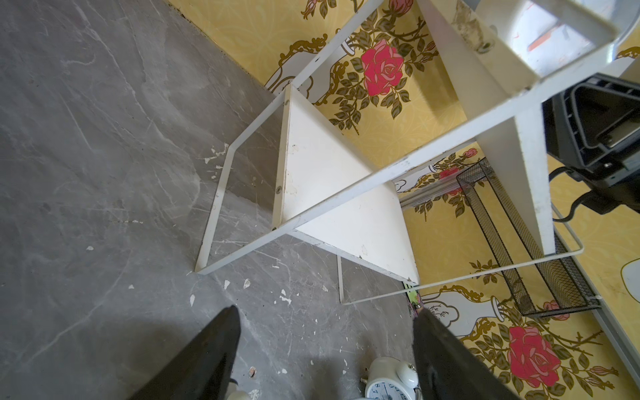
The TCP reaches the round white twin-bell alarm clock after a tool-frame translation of 0.114 meters to the right, 0.331 meters down and 0.131 meters forward.
